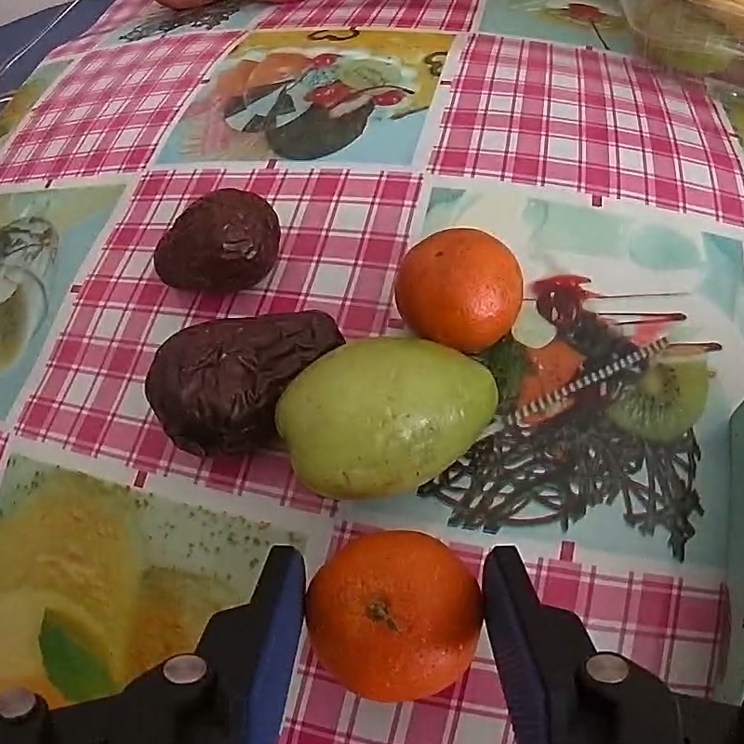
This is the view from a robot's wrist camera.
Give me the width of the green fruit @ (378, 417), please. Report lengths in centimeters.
3.4 cm
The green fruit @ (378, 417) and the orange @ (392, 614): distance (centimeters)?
4.0 cm
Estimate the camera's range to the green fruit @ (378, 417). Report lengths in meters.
0.119 m
